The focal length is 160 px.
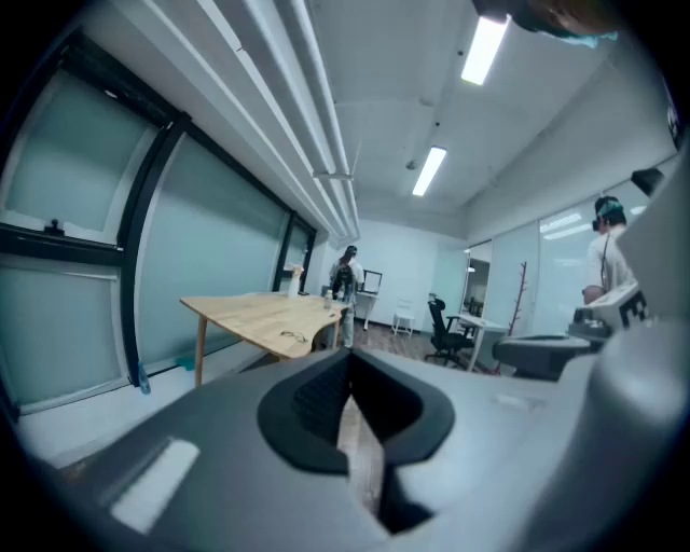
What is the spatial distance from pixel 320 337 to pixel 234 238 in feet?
6.114

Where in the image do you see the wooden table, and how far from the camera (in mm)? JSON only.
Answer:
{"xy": [243, 312], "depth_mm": 815}

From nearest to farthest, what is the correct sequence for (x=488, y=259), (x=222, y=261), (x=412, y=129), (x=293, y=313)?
(x=293, y=313) < (x=222, y=261) < (x=412, y=129) < (x=488, y=259)

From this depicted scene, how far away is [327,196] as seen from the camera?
7.159ft

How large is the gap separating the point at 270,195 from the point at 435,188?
3.457m

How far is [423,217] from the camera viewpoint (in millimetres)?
3899

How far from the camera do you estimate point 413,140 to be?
207.9 centimetres

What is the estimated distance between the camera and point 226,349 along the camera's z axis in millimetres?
1422

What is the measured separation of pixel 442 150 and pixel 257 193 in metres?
2.290

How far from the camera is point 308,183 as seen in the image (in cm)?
172.2

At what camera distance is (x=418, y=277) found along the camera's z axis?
3.797 meters

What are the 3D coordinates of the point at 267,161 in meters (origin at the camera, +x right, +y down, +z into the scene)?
(-0.623, -0.871, 1.065)

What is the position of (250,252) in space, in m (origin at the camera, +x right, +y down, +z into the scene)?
(-1.040, -0.201, 1.604)

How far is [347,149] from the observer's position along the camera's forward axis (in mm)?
2570

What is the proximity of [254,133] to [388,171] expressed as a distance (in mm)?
2911

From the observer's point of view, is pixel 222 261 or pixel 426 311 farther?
pixel 426 311

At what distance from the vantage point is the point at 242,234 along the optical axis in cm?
142.6

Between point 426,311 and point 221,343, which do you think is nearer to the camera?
point 221,343
